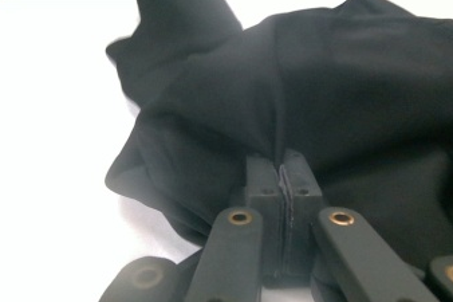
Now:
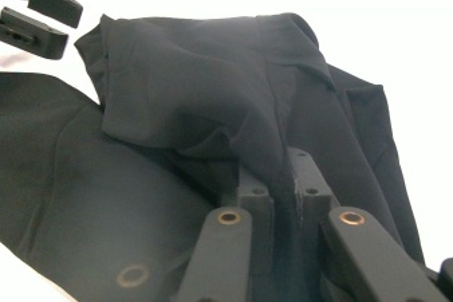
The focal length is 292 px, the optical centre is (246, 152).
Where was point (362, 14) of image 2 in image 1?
out of view
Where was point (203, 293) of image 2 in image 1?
on the gripper
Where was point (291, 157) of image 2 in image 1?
moved
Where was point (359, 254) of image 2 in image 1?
on the gripper
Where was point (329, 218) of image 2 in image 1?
on the gripper
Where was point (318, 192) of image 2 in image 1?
on the gripper
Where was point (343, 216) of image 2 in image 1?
on the gripper
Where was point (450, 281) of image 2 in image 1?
on the gripper
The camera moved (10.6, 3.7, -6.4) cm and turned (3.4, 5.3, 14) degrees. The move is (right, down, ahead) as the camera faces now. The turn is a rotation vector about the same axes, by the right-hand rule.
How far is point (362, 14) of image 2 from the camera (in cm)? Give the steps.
In image 1: out of view, so can't triangulate
Depth: about 25.8 cm
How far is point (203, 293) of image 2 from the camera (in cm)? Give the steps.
In image 1: it moves with the camera, so can't triangulate
Depth: about 4.9 cm
